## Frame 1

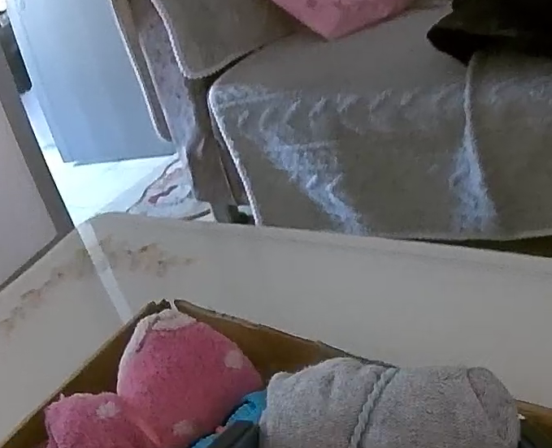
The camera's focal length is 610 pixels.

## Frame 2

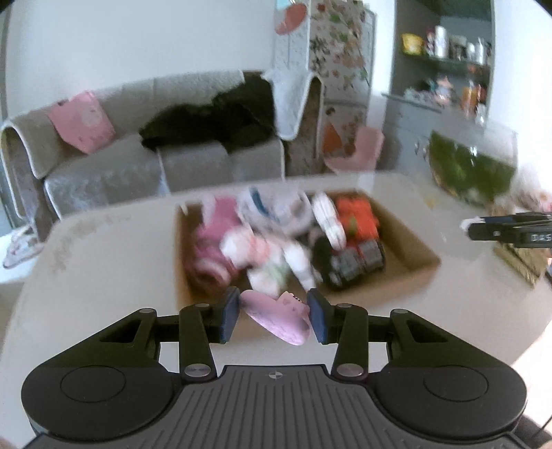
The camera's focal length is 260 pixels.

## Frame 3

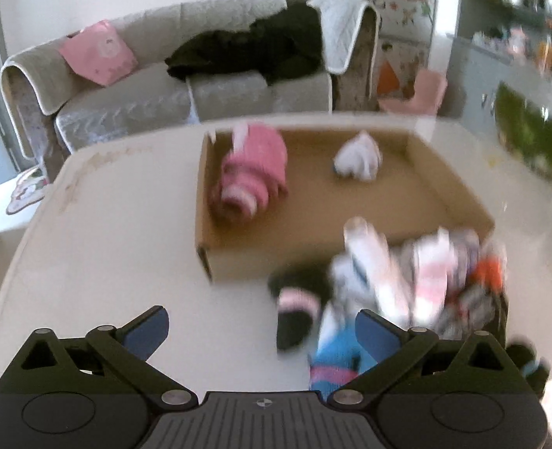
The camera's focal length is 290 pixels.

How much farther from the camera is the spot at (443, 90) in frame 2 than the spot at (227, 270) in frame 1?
45.6 cm
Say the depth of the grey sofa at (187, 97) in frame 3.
102.2 cm
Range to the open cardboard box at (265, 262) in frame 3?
25.3 cm
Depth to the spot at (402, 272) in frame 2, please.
34.5 cm
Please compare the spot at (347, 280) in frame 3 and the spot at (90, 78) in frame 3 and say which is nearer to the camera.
the spot at (347, 280) in frame 3
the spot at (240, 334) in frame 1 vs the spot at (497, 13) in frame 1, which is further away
the spot at (497, 13) in frame 1
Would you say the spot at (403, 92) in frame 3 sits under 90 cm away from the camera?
no
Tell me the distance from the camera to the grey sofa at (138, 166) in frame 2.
97.2 cm
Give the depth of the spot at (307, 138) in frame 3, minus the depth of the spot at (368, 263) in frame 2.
11.6 cm
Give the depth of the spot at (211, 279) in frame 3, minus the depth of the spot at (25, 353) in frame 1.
-22.5 cm
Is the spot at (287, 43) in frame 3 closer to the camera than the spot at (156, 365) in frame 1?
no
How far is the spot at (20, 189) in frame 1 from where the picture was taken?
158.9 cm
